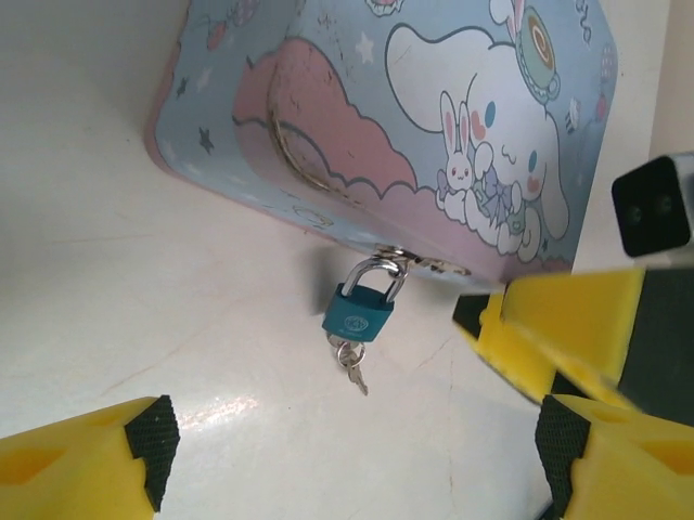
Operator: Pick whichever of the padlock at (358, 313) and the key at (351, 368) is closer to the fingertips.
Robot: the padlock
Operator: what correction lines the end effector up with the tin at (381, 108)? horizontal and vertical
Robot: 0.2 inches right, then 2.4 inches up
Operator: camera to the tin at (381, 108) distance pls
Robot: 3.8 inches
